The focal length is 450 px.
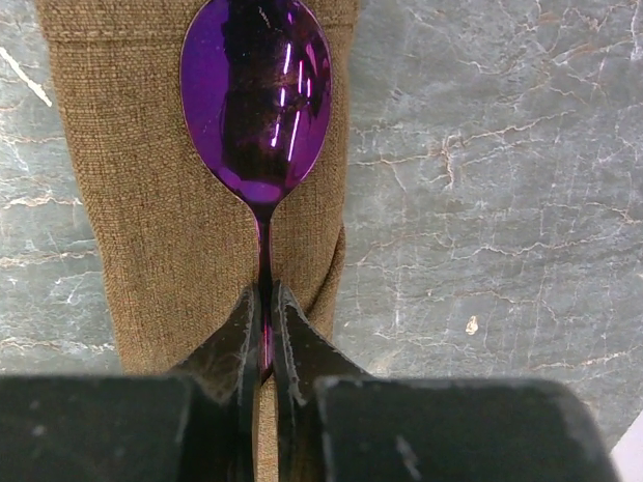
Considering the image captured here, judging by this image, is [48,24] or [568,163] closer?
[48,24]

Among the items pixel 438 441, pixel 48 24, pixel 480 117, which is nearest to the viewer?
pixel 438 441

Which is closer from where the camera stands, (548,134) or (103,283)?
(103,283)

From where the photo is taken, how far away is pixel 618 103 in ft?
0.65

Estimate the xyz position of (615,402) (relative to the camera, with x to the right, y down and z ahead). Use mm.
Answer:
(172, 96, 282)

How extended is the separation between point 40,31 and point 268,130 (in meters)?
0.08

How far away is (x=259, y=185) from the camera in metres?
0.12

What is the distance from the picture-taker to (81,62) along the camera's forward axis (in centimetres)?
12.1

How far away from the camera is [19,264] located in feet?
0.49

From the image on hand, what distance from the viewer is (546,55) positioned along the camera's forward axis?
180 mm

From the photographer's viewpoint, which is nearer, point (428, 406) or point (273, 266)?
point (428, 406)

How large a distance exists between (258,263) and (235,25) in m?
0.07

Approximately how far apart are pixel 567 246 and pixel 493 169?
62mm

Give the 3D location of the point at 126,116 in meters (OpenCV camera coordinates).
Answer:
(-0.059, -0.038, 0.129)

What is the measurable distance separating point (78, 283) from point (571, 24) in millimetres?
210

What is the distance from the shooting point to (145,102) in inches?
5.08

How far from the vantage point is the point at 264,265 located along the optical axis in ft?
0.49

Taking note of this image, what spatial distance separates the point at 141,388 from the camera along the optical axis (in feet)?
0.11

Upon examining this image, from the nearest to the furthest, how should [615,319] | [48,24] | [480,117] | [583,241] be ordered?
[48,24] → [480,117] → [583,241] → [615,319]

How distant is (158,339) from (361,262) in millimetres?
88

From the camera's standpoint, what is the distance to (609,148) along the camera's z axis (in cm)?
20.7

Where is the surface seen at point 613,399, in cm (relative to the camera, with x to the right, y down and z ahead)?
(17.0, 9.3, 28.0)

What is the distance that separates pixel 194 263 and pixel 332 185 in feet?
0.18
